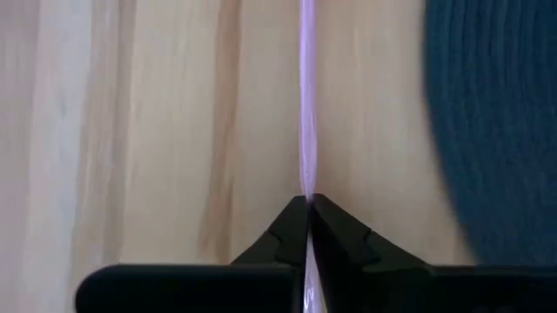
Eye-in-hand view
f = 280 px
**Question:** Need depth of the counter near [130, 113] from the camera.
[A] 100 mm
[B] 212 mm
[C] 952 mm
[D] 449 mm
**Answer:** A

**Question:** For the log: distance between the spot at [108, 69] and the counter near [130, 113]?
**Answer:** 18 mm

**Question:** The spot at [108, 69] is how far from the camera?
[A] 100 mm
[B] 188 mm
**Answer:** A

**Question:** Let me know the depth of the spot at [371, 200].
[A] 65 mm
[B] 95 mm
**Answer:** B

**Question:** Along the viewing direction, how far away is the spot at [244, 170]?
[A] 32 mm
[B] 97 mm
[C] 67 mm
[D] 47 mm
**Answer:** B

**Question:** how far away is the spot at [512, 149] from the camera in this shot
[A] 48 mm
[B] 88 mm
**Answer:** B

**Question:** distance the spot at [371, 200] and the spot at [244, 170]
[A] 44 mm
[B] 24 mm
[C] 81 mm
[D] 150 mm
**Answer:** A

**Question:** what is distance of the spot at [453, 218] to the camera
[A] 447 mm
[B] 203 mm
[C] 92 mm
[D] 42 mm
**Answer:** C

